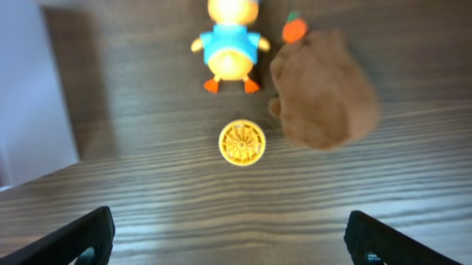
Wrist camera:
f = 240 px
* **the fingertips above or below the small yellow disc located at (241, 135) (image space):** below
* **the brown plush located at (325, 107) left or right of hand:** right
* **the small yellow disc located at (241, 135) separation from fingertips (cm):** 17
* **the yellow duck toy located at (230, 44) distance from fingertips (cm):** 18
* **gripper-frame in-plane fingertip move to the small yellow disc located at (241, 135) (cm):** right 1, then down 4
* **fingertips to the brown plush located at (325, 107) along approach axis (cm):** 12
